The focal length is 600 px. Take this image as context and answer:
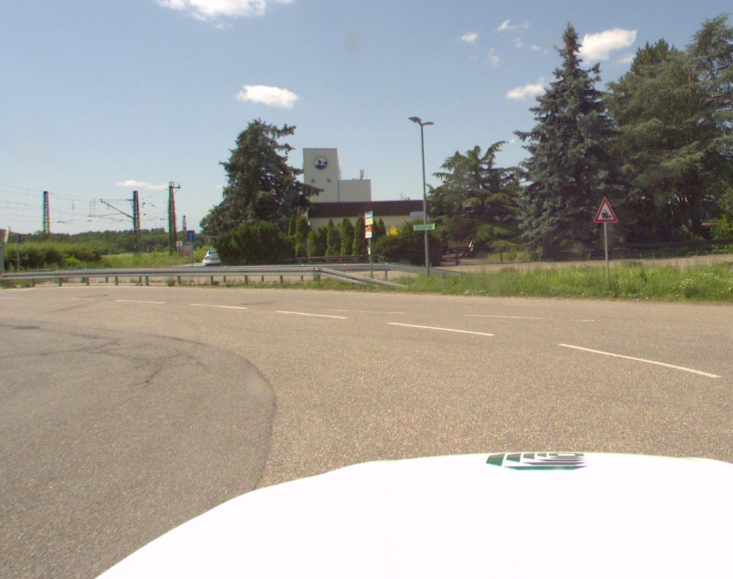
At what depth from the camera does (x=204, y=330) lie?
13112mm

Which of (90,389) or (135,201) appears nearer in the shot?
(90,389)

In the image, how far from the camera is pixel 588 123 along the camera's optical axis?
32.5 m

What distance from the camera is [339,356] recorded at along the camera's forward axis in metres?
8.68

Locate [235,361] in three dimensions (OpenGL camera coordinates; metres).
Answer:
(-1.60, -0.91, -8.93)

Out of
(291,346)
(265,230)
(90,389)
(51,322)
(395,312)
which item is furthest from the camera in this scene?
(265,230)

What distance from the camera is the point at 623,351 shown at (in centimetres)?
768

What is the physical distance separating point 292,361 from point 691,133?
4079 cm

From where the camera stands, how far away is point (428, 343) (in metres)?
9.38

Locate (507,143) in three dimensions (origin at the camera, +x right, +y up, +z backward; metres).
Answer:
(13.79, 14.14, -56.75)

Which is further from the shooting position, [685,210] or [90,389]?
[685,210]

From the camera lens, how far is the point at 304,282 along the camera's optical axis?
25.6m

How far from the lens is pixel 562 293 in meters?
16.6

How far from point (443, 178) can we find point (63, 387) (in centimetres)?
5320

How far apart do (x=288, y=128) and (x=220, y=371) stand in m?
38.5

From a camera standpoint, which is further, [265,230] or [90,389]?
[265,230]

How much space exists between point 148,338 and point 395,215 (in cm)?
3411

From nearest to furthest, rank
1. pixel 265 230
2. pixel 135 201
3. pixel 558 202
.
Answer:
pixel 558 202 < pixel 265 230 < pixel 135 201

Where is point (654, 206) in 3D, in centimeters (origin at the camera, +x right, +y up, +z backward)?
(1962, 543, -3743)

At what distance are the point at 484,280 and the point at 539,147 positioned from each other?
787 inches

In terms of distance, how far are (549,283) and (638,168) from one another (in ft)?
83.0

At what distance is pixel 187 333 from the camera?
12.6 meters

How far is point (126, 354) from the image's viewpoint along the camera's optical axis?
10.5 m
